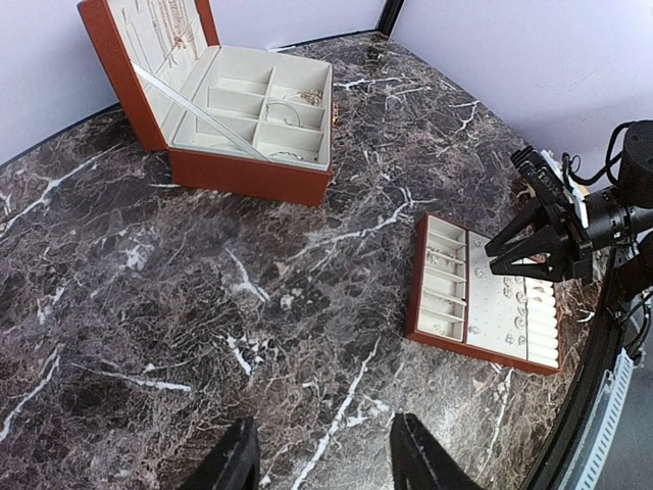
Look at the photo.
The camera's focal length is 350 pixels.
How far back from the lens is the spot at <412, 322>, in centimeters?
Close to 33.3 cm.
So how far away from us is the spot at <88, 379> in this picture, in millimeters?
About 251 mm from the camera.
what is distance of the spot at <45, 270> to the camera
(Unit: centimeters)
The camera is 28.7 cm from the spot at <45, 270>.
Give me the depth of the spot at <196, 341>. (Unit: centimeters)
The spot at <196, 341> sits about 29.5 cm away.
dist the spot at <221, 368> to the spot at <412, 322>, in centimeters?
About 18.6 cm apart.
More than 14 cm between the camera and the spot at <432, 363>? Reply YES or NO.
YES.
